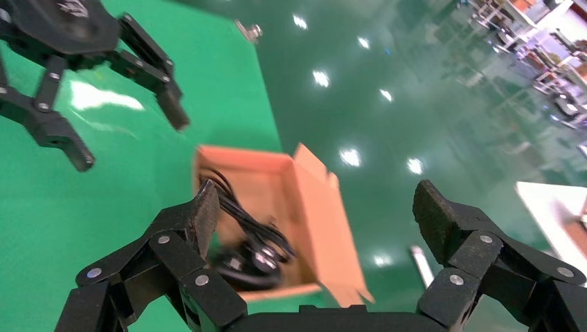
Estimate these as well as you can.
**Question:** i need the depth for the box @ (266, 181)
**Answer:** Approximately 58.3 centimeters.

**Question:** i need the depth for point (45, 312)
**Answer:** Approximately 33.3 centimeters.

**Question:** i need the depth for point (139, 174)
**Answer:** Approximately 47.1 centimeters.

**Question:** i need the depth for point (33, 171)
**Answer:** Approximately 40.1 centimeters.

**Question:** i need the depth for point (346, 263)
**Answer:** Approximately 60.3 centimeters.

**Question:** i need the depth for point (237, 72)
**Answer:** Approximately 72.1 centimeters.

